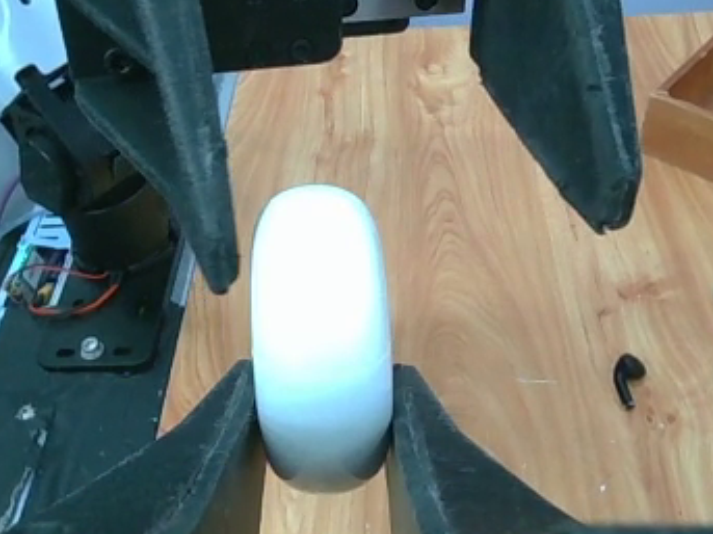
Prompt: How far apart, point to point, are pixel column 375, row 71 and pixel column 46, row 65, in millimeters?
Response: about 318 millimeters

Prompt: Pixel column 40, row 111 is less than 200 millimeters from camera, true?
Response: no

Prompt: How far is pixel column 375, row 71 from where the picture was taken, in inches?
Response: about 26.8 inches

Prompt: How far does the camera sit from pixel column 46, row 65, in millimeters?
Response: about 422 millimeters

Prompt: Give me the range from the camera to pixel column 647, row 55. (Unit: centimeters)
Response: about 66.3 centimeters

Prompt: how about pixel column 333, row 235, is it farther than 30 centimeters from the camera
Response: no

